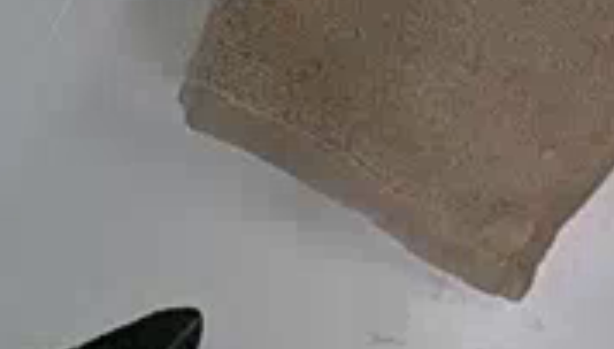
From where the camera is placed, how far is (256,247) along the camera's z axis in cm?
29.9

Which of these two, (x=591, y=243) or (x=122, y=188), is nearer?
(x=122, y=188)

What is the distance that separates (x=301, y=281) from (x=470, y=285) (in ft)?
0.236

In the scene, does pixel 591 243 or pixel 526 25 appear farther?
pixel 591 243

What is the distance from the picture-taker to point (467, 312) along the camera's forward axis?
32.7cm

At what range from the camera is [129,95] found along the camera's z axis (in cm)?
26.6

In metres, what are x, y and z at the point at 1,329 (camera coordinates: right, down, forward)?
(-0.106, 0.055, 0.304)

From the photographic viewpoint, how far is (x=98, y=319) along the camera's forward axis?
0.307m

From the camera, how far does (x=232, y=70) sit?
0.852ft

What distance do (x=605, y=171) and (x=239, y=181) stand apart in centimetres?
14.4

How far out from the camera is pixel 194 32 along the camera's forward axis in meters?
0.257

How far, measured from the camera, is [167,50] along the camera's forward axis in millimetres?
260

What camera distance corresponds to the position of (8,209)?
28.1 centimetres

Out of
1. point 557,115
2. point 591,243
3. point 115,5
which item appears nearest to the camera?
point 115,5

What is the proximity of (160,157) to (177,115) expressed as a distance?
1.7cm

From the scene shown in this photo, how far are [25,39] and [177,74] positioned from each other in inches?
1.76

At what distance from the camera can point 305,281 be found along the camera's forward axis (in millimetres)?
309

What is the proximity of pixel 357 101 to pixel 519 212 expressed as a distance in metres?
0.083

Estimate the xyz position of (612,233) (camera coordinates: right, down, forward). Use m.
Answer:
(0.135, 0.027, 0.315)

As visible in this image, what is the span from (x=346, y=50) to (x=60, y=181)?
4.16 inches

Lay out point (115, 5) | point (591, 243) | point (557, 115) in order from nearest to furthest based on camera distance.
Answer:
point (115, 5), point (557, 115), point (591, 243)

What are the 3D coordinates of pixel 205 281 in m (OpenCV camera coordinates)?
(-0.036, 0.040, 0.304)
